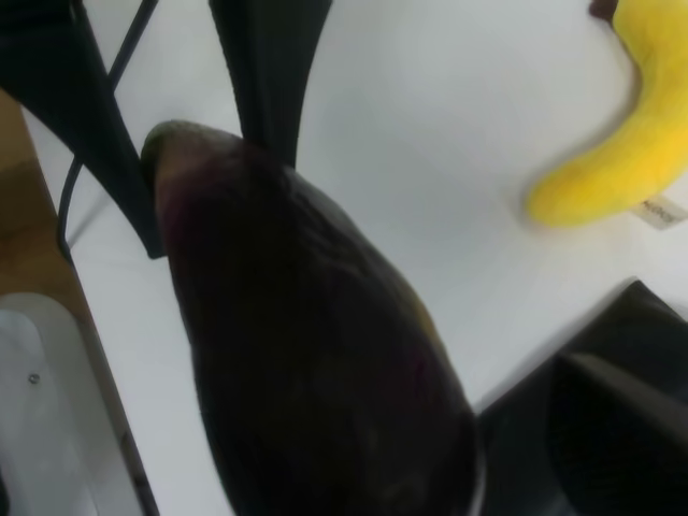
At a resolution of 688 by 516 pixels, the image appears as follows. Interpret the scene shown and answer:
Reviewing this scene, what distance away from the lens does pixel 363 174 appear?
1.337 ft

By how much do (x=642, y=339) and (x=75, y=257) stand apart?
334mm

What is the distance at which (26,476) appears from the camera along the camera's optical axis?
552 millimetres

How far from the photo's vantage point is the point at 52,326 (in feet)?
1.969

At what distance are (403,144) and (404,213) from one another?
45 mm

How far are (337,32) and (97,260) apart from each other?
0.211 metres

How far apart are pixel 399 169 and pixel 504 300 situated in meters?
0.102

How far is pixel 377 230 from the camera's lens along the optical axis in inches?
15.68

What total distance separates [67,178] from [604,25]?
35.3cm

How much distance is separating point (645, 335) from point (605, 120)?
133 mm

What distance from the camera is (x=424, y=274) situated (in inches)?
15.33

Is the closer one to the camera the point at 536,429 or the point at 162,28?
the point at 536,429

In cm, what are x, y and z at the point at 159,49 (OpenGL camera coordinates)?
(-12.5, 14.6, -43.7)

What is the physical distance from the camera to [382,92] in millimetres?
420

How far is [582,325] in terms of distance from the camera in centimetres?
37.4

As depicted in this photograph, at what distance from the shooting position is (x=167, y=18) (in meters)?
0.442

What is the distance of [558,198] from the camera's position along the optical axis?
1.200ft

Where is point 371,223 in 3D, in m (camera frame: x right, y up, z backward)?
(0.013, 0.030, -0.400)

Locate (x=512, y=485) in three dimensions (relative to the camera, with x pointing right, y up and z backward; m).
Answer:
(0.083, -0.110, -0.342)
